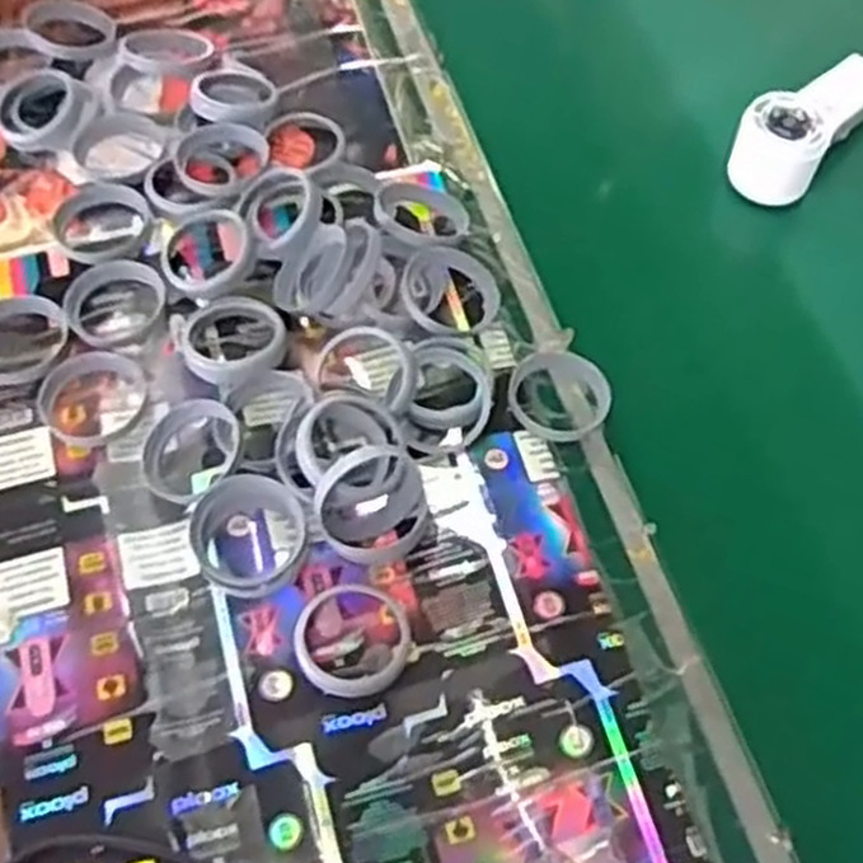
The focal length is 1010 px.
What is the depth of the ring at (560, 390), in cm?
58.9
